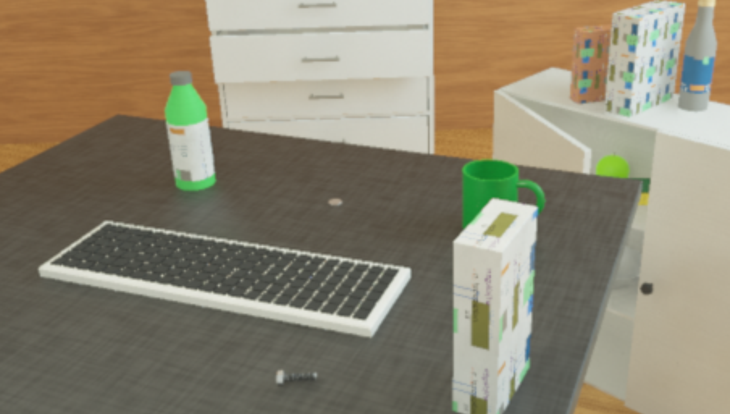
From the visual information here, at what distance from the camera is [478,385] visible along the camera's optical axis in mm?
750

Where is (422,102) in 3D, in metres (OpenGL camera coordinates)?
(0.191, 0.346, -2.762)

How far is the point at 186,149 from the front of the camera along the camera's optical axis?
1.226 meters

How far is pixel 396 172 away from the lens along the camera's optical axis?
1.284m

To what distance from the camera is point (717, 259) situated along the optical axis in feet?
5.274

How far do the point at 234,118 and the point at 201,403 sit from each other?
2076mm

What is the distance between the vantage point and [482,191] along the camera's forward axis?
3.462 ft

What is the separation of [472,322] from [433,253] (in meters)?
0.329

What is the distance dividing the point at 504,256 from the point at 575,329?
0.801 feet

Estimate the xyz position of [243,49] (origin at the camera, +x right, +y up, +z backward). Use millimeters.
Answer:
(-371, 480, -2561)

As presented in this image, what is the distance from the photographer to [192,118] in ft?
3.970

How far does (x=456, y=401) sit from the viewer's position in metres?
0.771

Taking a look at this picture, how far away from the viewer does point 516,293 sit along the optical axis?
2.426 ft

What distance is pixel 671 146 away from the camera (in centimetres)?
159.9

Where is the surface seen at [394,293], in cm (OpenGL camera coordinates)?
(3.4, -9.8, -94.7)

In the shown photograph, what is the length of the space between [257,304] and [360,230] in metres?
0.227

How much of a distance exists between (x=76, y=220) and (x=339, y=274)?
0.425 meters

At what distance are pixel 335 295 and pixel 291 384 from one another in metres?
0.141
